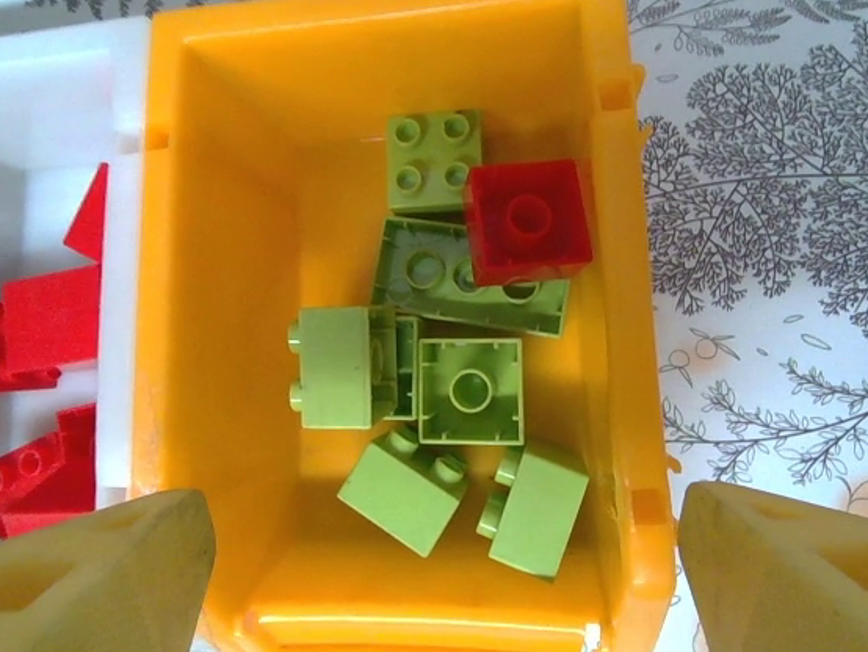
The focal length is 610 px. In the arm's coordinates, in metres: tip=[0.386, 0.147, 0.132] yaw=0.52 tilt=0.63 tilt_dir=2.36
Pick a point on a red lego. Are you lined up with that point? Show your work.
Red lego: pixel (525, 218)
Where the gripper would land if lowered vertically: (500, 453)
Gap right in the image: about 0.010 m
Gap up in the image: about 0.067 m
Image right, in the arm's axes = (cos(yaw), sin(yaw)) = (cos(0.52), sin(0.52)) = (0.868, 0.497)
Image up, in the arm's axes = (-sin(yaw), cos(yaw)) = (-0.497, 0.868)
Move = gap right * image right + gap up * image up = 0.010 * (0.868, 0.497) + 0.067 * (-0.497, 0.868) = (-0.025, 0.063) m
Target = tip + move = (0.386, 0.147) + (-0.025, 0.063) = (0.361, 0.210) m
Distance to move = sqrt((-0.025)^2 + 0.063^2) = 0.068 m
Lined up (within 0.02 m)? 0.068 >= 0.02, so no
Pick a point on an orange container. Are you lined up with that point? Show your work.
Orange container: pixel (274, 93)
Where the gripper would land if lowered vertically: (500, 453)
Gap right in the image: about -0.059 m
Gap up in the image: about 0.105 m
Image right, in the arm's axes = (cos(yaw), sin(yaw)) = (cos(0.52), sin(0.52)) = (0.868, 0.497)
Image up, in the arm's axes = (-sin(yaw), cos(yaw)) = (-0.497, 0.868)
Move = gap right * image right + gap up * image up = -0.059 * (0.868, 0.497) + 0.105 * (-0.497, 0.868) = (-0.103, 0.062) m
Target = tip + move = (0.386, 0.147) + (-0.103, 0.062) = (0.283, 0.209) m
Distance to move = sqrt((-0.103)^2 + 0.062^2) = 0.120 m
Lined up (within 0.02 m)? 0.120 >= 0.02, so no
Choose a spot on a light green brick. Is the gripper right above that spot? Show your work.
Light green brick: pixel (408, 489)
Where the gripper would land if lowered vertically: (500, 453)
Gap right in the image: about -0.026 m
Gap up in the image: about -0.009 m
Image right, in the arm's axes = (cos(yaw), sin(yaw)) = (cos(0.52), sin(0.52)) = (0.868, 0.497)
Image up, in the arm's axes = (-sin(yaw), cos(yaw)) = (-0.497, 0.868)
Move = gap right * image right + gap up * image up = -0.026 * (0.868, 0.497) + (-0.009) * (-0.497, 0.868) = (-0.018, -0.021) m
Target = tip + move = (0.386, 0.147) + (-0.018, -0.021) = (0.368, 0.126) m
Distance to move = sqrt((-0.018)^2 + (-0.021)^2) = 0.028 m
Lined up (within 0.02 m)? 0.028 >= 0.02, so no
